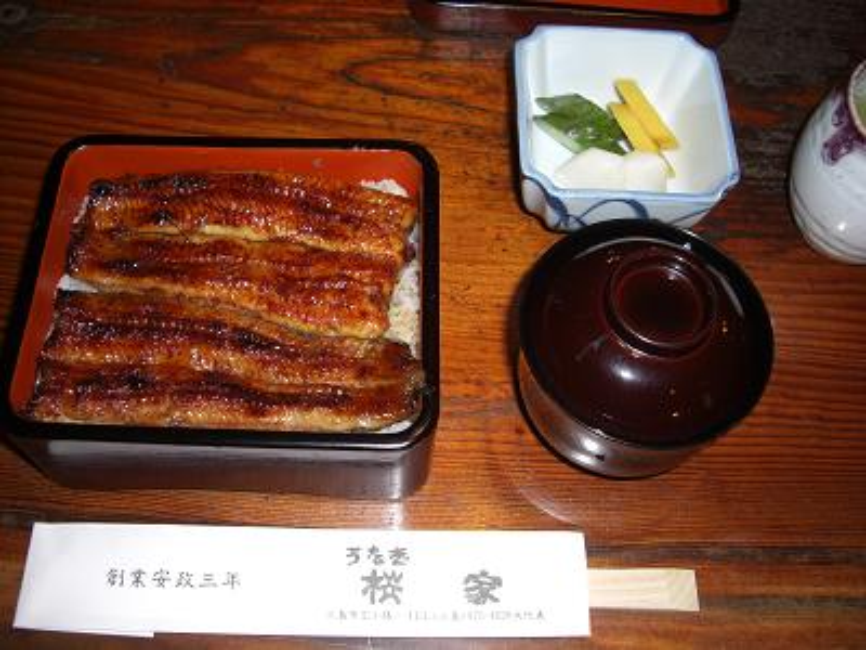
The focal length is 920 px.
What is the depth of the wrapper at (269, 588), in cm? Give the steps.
Edges: (24, 578), (587, 585)
Physical span ~ 21.4 cm
Apparent span = sqrt((587 - 24)**2 + (585 - 578)**2) = 563 px
Depth = focal length * physical span / apparent span = 920 * 21.4 / 563 = 35.0 cm
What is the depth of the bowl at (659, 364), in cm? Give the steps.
Edges: (512, 341), (774, 341)
Physical span ~ 10.2 cm
Apparent span = 774 - 512 = 262 px
Depth = focal length * physical span / apparent span = 920 * 10.2 / 262 = 35.8 cm
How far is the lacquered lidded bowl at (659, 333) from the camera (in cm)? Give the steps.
Edges: (512, 341), (774, 341)
Physical span ~ 10.2 cm
Apparent span = 774 - 512 = 262 px
Depth = focal length * physical span / apparent span = 920 * 10.2 / 262 = 35.8 cm
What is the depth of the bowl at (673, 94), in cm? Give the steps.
Edges: (517, 128), (733, 128)
Physical span ~ 10.0 cm
Apparent span = 733 - 517 = 216 px
Depth = focal length * physical span / apparent span = 920 * 10.0 / 216 = 42.6 cm
